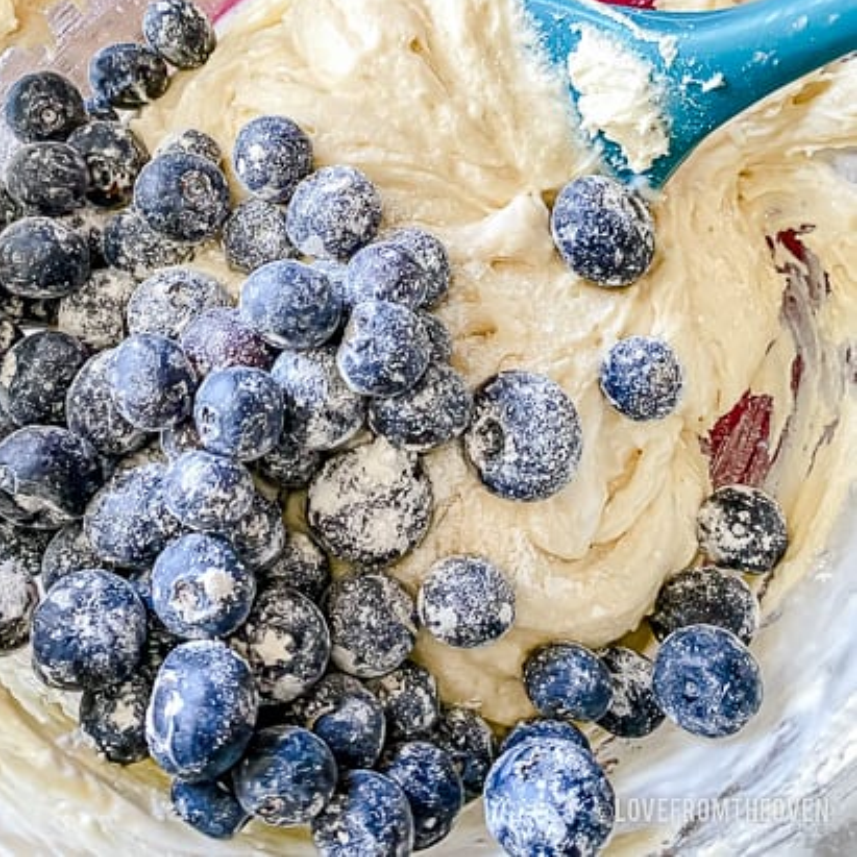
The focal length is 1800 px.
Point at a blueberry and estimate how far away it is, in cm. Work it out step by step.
Location: (201, 709)
Opposite edges: (188, 778), (215, 641)
Apparent span = sqrt((215 - 188)**2 + (778 - 641)**2) = 140 px
Real span ~ 1.7 cm
Depth = focal length * real span / apparent span = 1800 * 1.7 / 140 = 21.9 cm
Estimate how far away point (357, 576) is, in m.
0.240
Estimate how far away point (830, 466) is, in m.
0.282
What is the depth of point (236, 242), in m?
0.256
